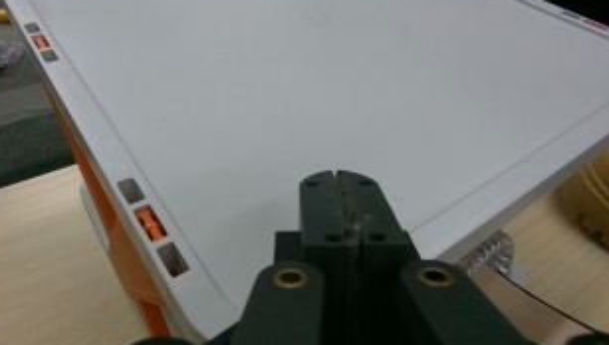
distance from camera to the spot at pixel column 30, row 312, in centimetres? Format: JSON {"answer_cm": 26.3}
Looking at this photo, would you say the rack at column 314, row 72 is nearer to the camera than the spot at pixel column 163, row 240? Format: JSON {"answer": false}
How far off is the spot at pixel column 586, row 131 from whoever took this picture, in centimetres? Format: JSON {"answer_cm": 15.0}
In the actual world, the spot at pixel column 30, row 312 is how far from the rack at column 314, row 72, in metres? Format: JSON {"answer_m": 0.234}
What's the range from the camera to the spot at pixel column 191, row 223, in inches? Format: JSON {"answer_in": 3.7}
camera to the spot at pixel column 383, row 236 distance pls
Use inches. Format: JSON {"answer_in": 3.0}
